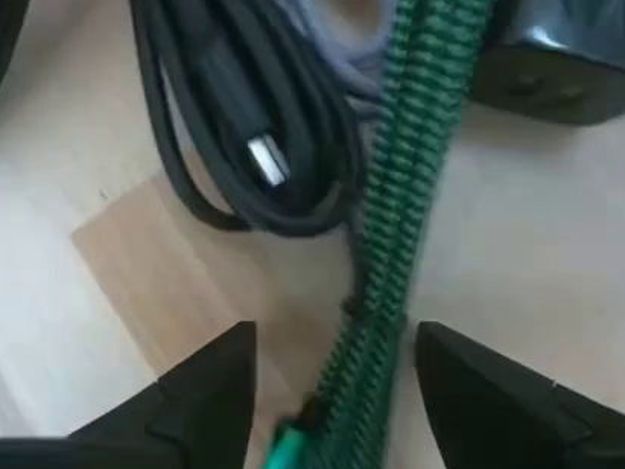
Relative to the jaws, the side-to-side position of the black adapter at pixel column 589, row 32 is 0.036 m right.
